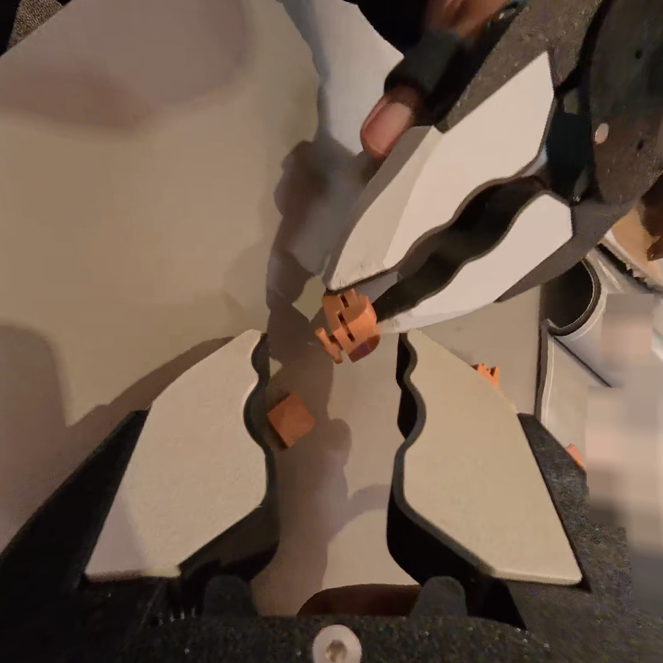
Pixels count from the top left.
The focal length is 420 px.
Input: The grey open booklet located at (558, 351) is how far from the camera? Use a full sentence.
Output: Measured from the camera, the grey open booklet located at (558, 351) is 0.292 meters away.
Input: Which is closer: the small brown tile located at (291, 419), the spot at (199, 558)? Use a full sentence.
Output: Weighing the small brown tile located at (291, 419) against the spot at (199, 558) for camera distance, the nearer is the spot at (199, 558).
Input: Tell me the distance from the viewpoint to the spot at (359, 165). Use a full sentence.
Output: The camera sees the spot at (359, 165) at a depth of 0.238 meters.
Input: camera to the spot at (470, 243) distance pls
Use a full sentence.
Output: From the viewpoint of this photo, the spot at (470, 243) is 0.157 meters away.
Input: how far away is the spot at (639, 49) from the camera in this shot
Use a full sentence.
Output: The range from the camera to the spot at (639, 49) is 0.139 meters.
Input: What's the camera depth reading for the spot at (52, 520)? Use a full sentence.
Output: In this image, the depth of the spot at (52, 520) is roughly 0.066 meters.
